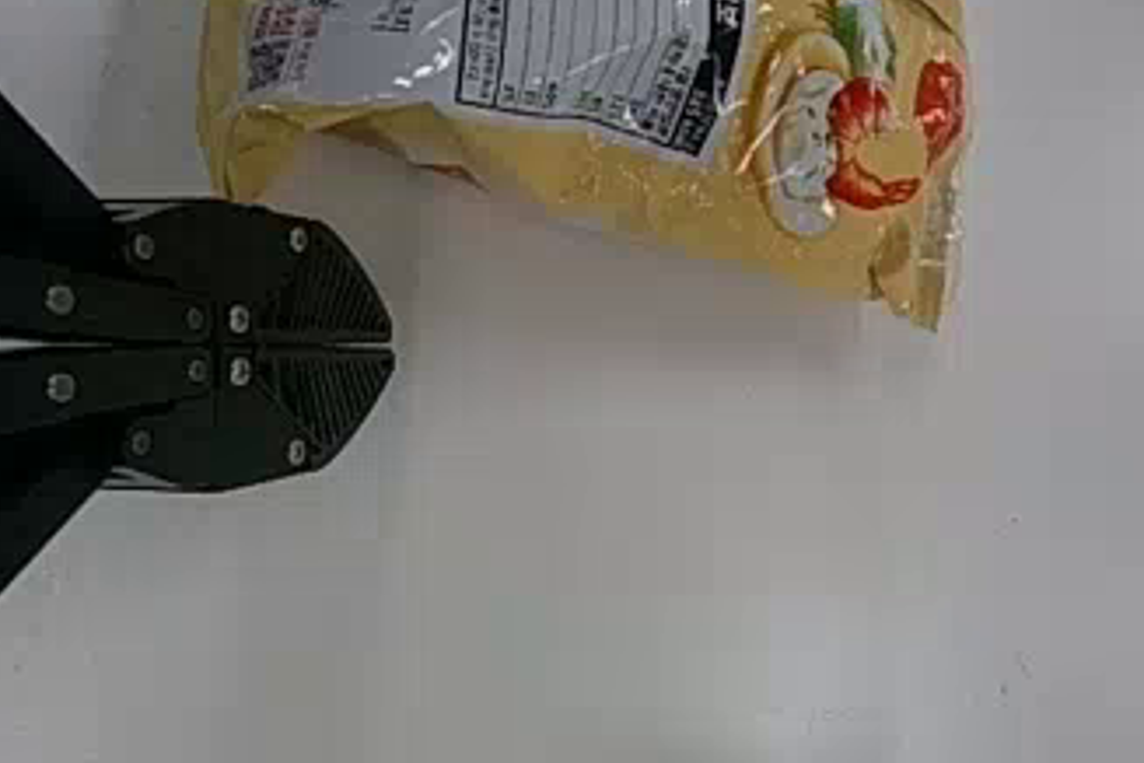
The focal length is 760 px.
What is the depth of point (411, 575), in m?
0.20
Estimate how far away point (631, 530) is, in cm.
22.8
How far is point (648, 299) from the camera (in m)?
0.24
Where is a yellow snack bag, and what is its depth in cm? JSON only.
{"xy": [690, 78], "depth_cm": 18.4}
